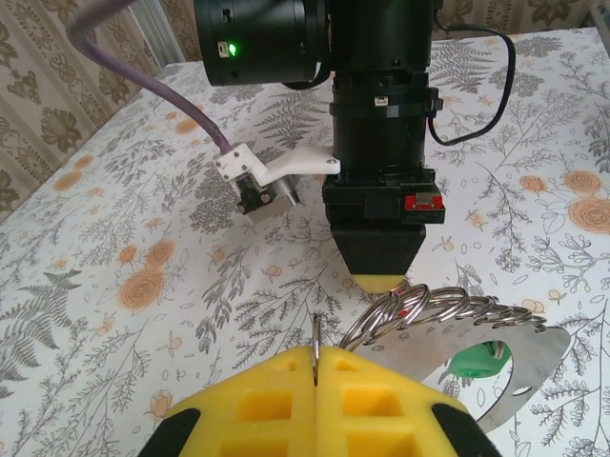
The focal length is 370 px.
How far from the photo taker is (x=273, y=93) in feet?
1.81

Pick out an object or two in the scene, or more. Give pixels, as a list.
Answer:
- green key [481,359]
- keyring [429,309]

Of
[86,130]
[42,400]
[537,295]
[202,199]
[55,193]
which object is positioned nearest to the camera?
[537,295]

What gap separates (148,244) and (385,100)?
11.78 inches

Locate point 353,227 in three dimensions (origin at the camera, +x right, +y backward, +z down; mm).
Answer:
(27, -226, -1)

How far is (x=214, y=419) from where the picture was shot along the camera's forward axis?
0.198 ft

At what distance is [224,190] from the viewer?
0.42m

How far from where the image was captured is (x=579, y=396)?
0.720 feet

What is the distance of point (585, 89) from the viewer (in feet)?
1.34

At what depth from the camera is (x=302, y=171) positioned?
228 millimetres

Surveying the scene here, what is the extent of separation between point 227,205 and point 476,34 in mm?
483

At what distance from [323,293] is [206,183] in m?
0.22

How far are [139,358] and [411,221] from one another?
0.794 feet

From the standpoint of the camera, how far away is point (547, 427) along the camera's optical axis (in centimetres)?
21.3

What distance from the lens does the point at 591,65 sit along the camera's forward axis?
17.11 inches

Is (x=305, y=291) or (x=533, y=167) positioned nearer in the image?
(x=305, y=291)

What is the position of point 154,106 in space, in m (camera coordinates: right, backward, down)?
(-0.254, -0.612, -0.204)

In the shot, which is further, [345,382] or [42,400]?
[42,400]
